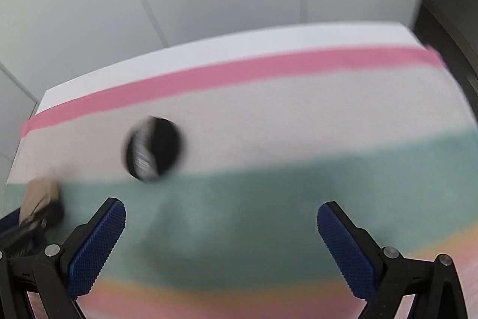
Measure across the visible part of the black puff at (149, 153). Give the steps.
Physical span ≈ 5.3 cm
Edge pixels: (137, 179), (167, 119)
Span in pixels = √((167 − 137)² + (179 − 119)²) = 67 px
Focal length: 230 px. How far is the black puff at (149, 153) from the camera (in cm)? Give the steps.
Depth = focal length × physical span / span in pixels = 230 × 5.3 / 67 = 18.2 cm
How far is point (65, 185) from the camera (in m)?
0.20
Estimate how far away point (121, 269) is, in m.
0.14
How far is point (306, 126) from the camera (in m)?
0.17
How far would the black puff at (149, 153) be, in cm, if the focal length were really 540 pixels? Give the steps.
Depth = focal length × physical span / span in pixels = 540 × 5.3 / 67 = 42.7 cm
